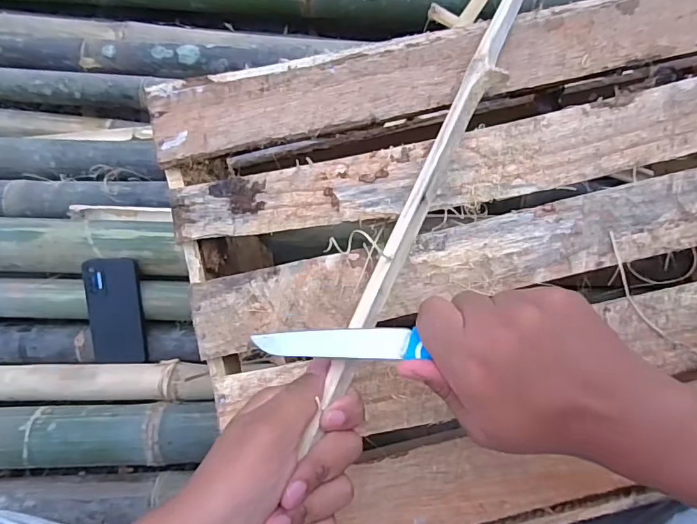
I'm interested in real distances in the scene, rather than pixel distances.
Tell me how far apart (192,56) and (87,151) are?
0.849 ft

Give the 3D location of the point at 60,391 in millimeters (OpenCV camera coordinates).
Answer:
(-420, 189, 709)

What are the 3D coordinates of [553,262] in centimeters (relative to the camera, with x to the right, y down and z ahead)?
(15.1, 0.1, 35.8)

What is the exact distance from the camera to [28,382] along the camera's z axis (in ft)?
2.350

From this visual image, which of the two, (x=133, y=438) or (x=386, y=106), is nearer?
(x=386, y=106)

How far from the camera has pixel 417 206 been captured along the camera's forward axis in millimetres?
320

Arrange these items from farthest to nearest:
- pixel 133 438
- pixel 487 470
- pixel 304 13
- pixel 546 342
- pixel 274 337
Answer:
pixel 304 13
pixel 133 438
pixel 487 470
pixel 274 337
pixel 546 342

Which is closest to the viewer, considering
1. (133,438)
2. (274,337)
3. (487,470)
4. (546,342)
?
(546,342)

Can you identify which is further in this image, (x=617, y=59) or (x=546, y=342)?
(x=617, y=59)

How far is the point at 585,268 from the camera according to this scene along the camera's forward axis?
0.357 m

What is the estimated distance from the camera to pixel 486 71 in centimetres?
35.3

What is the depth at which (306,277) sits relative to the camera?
35.9cm

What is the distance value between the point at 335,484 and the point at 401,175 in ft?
0.717

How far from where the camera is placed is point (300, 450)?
26.4 cm

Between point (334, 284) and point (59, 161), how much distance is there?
2.192ft

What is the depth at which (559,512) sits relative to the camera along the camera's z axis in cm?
35.8

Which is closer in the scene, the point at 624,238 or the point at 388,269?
the point at 388,269

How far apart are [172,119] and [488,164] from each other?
0.246 m

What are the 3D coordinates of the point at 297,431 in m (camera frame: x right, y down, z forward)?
(-0.027, 0.090, 0.258)

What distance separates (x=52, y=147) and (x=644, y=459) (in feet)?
2.926

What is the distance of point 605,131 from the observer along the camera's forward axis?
0.368m

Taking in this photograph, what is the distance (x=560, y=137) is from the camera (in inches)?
14.45

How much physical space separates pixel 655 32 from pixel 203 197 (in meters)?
0.374
